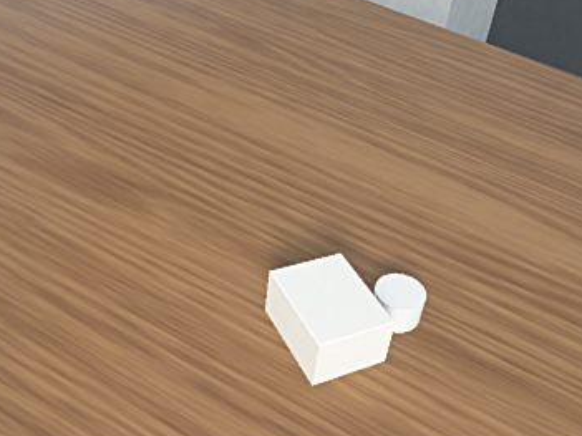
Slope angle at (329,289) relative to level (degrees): 0°
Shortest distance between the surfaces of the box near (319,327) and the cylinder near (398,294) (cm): 1.4 cm
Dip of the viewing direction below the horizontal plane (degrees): 37°
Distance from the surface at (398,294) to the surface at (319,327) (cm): 8.7 cm
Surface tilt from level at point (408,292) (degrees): 0°
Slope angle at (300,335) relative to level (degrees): 89°
